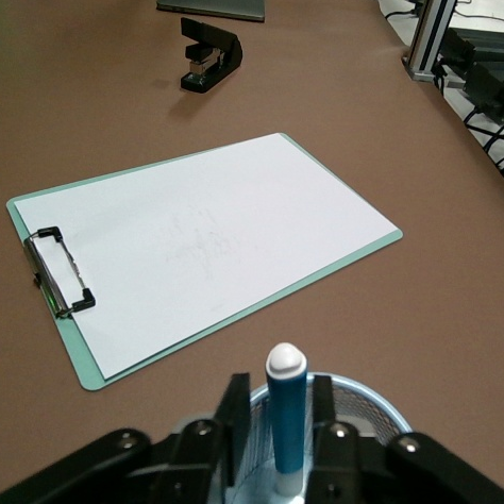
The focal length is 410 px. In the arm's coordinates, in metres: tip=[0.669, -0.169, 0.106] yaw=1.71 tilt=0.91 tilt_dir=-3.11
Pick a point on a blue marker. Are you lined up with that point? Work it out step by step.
Blue marker: at (287, 414)
Going straight down, the gripper lands at: (283, 400)
Gap right in the image ~ 0.002 m
Gap up in the image ~ -0.009 m
Image right, in the arm's axes = (cos(yaw), sin(yaw)) = (cos(1.71), sin(1.71)) = (-0.139, 0.990)
Image up, in the arm's axes = (-sin(yaw), cos(yaw)) = (-0.990, -0.139)
Move = gap right * image right + gap up * image up = 0.002 * (-0.139, 0.990) + (-0.009) * (-0.990, -0.139) = (0.009, 0.003) m
Target = tip + move = (0.669, -0.169) + (0.009, 0.003) = (0.678, -0.166) m
Distance to move = sqrt(0.009**2 + 0.003**2) = 0.009 m
Lined up (within 0.02 m)? 0.009 < 0.02, so yes
